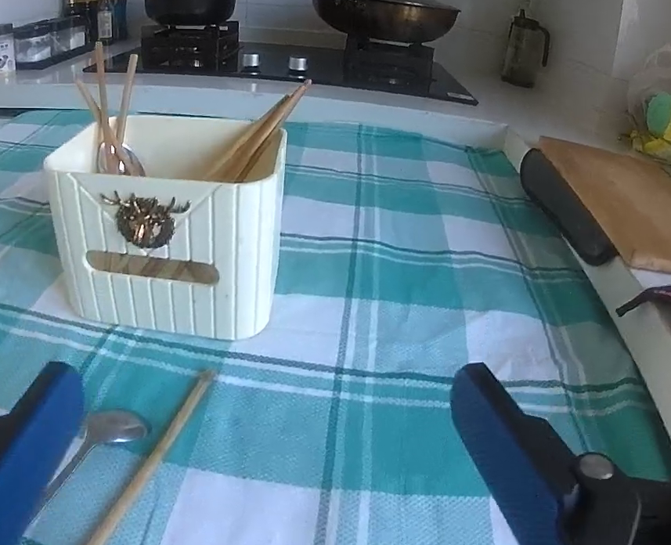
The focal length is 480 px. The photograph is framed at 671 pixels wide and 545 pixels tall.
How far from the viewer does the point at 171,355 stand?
0.320 m

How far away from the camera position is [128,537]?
0.206 meters

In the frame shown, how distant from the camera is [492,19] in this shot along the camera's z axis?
1.125m

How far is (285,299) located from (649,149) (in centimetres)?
70.0

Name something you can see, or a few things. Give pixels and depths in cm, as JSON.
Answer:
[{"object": "single wooden chopstick", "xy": [124, 499], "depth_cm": 22.0}, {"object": "cream ribbed utensil holder", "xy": [167, 233], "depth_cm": 28.7}, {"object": "metal spoon", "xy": [109, 433], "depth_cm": 24.0}, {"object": "lidded wok", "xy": [383, 10], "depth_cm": 79.5}, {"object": "wooden cutting board", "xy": [645, 210], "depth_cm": 44.7}]

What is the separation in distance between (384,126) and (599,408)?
0.552 metres

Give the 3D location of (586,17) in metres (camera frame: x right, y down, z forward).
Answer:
(0.552, -0.510, 0.813)

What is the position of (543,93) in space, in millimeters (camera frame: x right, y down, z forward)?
(521, -416, 1038)

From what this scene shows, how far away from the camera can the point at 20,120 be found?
0.682 meters

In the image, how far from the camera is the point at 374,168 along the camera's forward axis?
2.113 feet

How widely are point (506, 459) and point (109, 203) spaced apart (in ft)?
0.880

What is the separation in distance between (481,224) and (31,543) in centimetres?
51.6

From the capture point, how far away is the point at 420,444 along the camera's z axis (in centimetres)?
28.7

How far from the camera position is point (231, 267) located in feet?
1.005

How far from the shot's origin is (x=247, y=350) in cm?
33.8

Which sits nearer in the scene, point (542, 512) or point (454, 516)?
point (542, 512)

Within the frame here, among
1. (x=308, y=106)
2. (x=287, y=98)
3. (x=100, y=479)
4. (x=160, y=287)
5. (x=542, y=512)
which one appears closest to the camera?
(x=542, y=512)

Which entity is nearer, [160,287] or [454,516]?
[454,516]
